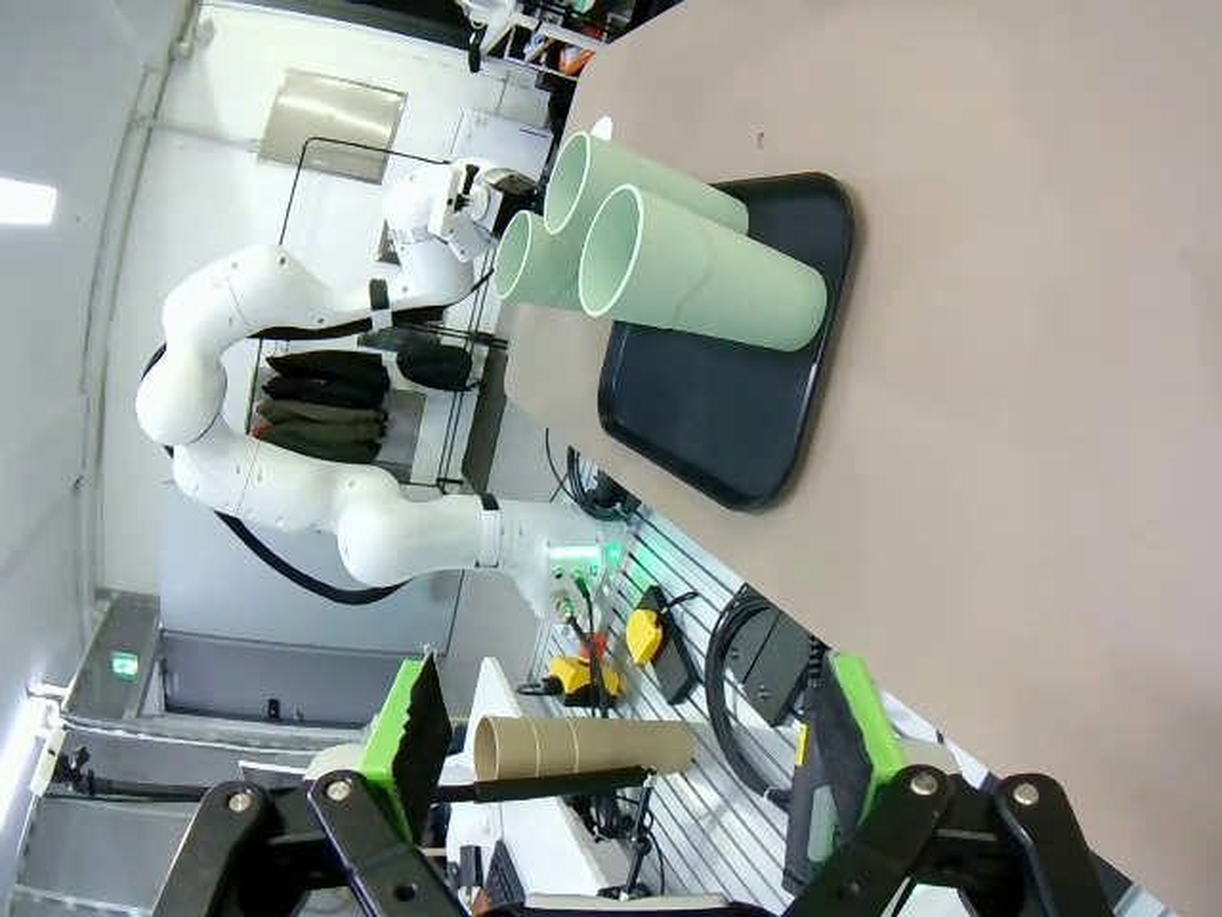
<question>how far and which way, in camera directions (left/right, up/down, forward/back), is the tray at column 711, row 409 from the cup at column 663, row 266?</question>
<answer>5.4 cm to the right, 6.7 cm down, 18.4 cm forward.</answer>
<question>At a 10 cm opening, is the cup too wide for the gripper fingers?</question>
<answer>No.</answer>
